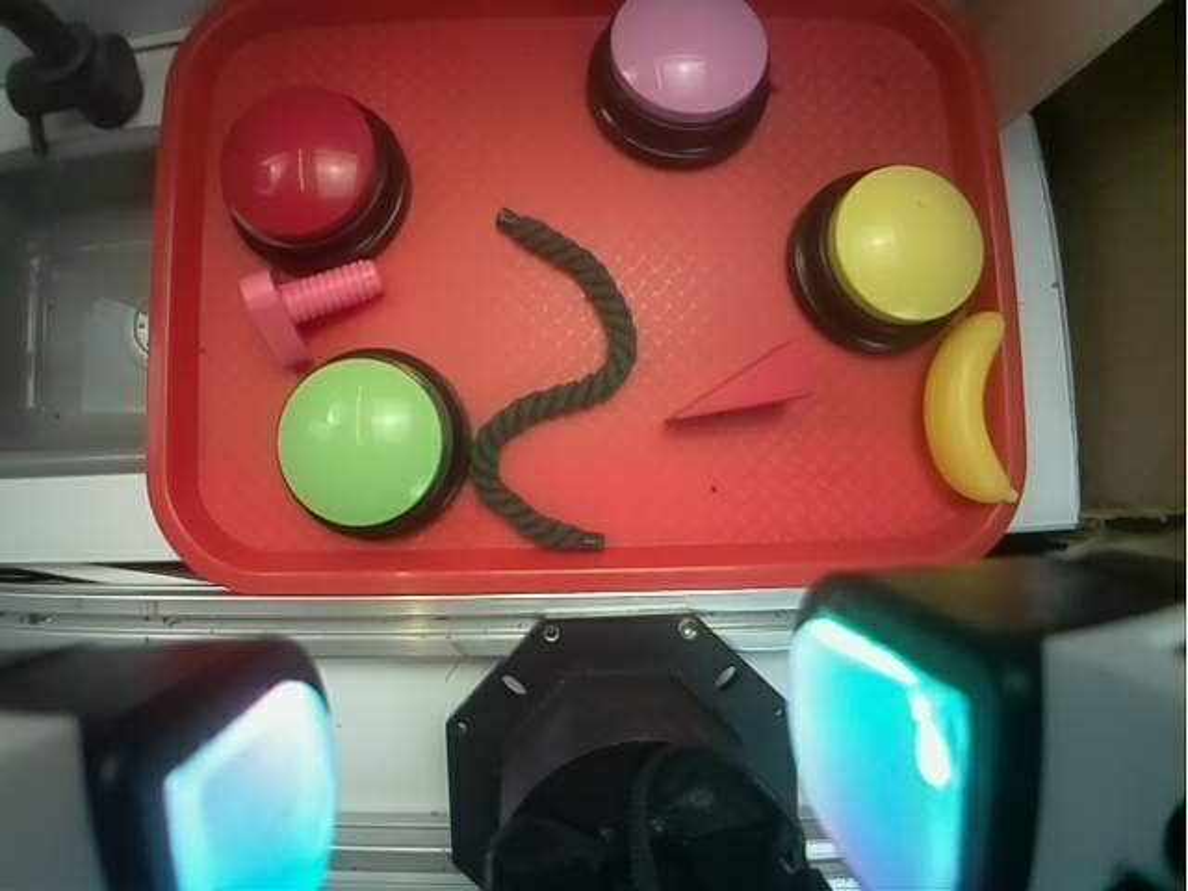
The yellow button at (904, 236) — how wide is it in reality?
a. 0.502 m
b. 0.262 m
c. 0.137 m
d. 0.071 m
Answer: d
The yellow button at (904, 236) and the tray at (819, 483): distance?
a. 0.027 m
b. 0.115 m
c. 0.056 m
d. 0.239 m
Answer: b
